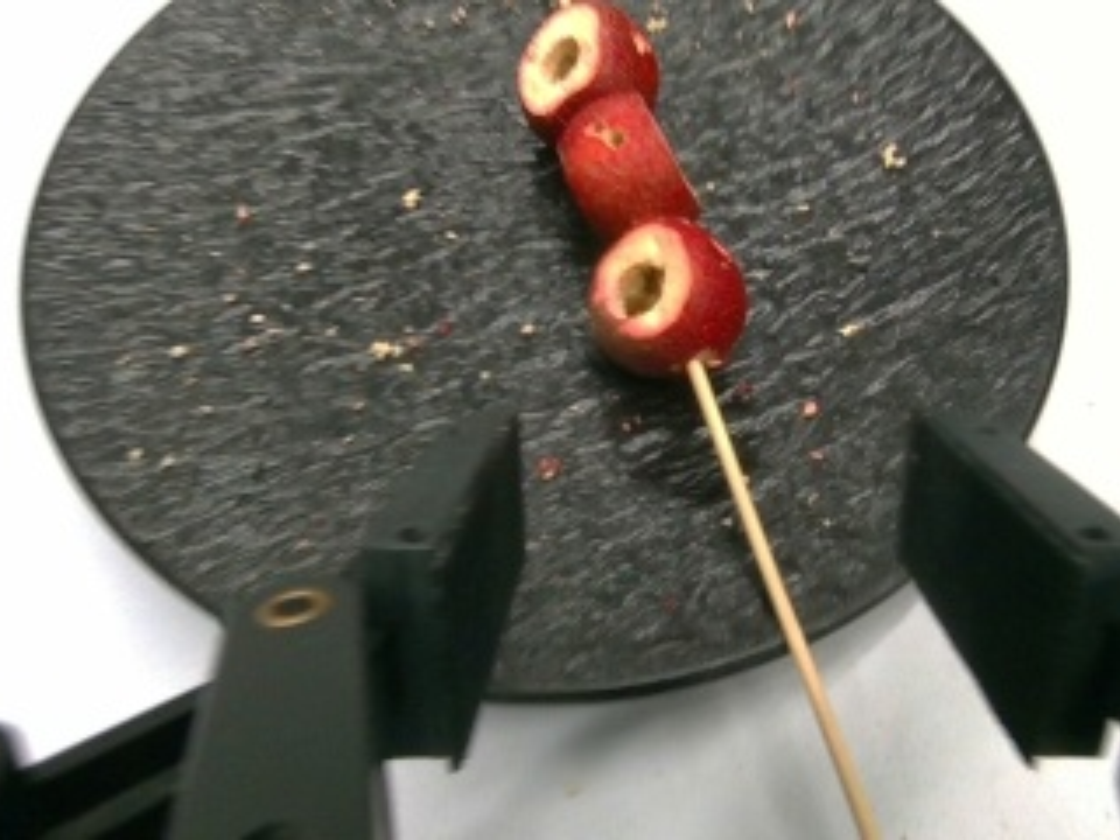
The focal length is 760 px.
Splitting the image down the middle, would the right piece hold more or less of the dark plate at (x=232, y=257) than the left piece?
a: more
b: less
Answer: b
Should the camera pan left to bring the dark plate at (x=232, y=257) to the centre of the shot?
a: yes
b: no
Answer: a
